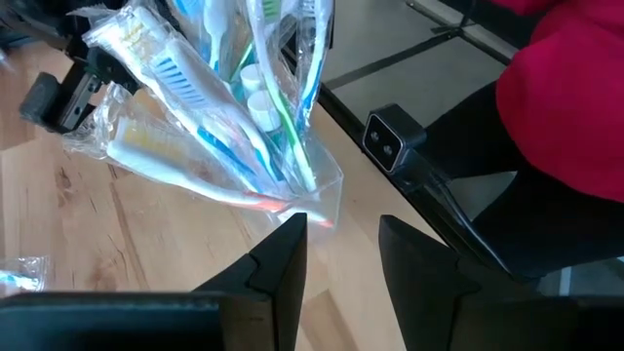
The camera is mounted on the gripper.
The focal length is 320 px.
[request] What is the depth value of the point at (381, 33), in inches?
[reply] roughly 76.4 inches
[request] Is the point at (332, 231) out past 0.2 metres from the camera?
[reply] yes
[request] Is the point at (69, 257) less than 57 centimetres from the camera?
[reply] yes
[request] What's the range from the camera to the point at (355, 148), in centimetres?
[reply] roughly 32.3 centimetres
